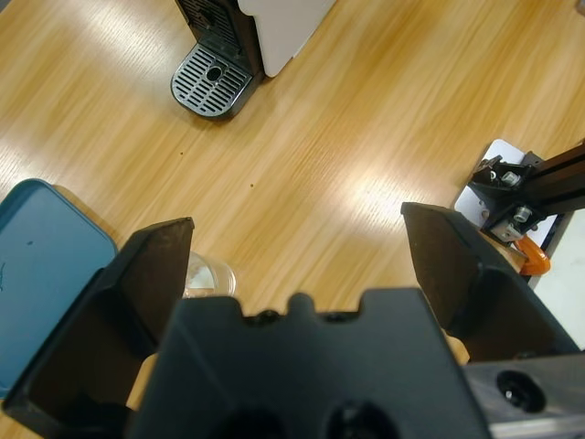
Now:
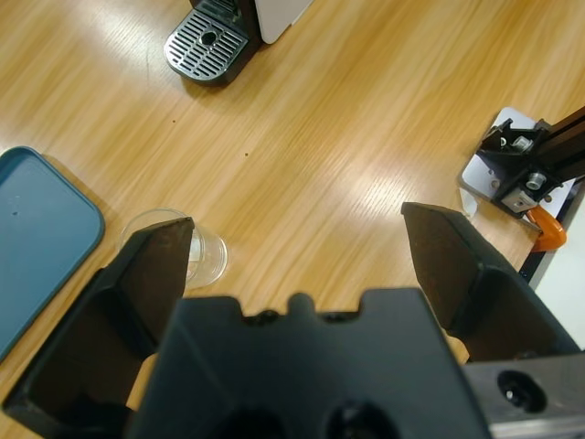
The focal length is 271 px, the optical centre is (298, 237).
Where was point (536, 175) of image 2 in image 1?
[522, 209]
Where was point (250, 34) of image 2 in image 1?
[254, 70]
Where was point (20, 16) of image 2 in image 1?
[22, 41]
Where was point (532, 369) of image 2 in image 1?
on the gripper
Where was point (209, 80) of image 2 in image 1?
[215, 116]
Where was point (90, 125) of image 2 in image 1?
[101, 157]
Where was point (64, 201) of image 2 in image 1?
[78, 231]
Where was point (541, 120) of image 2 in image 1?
[530, 152]
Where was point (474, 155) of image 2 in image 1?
[466, 187]
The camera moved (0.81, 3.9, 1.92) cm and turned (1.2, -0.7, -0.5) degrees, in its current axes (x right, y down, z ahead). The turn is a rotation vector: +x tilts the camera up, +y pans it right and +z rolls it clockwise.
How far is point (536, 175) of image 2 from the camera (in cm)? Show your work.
Same point in image 1: (522, 209)
Lens distortion: small
Without the rotation = (522, 209) rotated by (-1.2, 0.7, 0.5) degrees = (527, 216)
Parallax in y = 216 - 175 = 41 px
Pixels from centre = 216 - 237 = -21 px
Depth = (focal length × move down - pixels from centre × move ahead) / parallax = (271 × 3.9 - (-21) × 1.92) / 41 = (1056.9 - (-40.32)) / 41 = 1097.22 / 41 = 26.8 cm
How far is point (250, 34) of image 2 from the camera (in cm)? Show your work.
Same point in image 1: (254, 70)
Lens distortion: small
Without the rotation = (254, 70) rotated by (-1.2, 0.7, 0.5) degrees = (259, 78)
Parallax in y = 78 - 34 = 44 px
Pixels from centre = 78 - 237 = -159 px
Depth = (focal length × move down - pixels from centre × move ahead) / parallax = (271 × 3.9 - (-159) × 1.92) / 44 = (1056.9 - (-305.28)) / 44 = 1362.18 / 44 = 31.0 cm
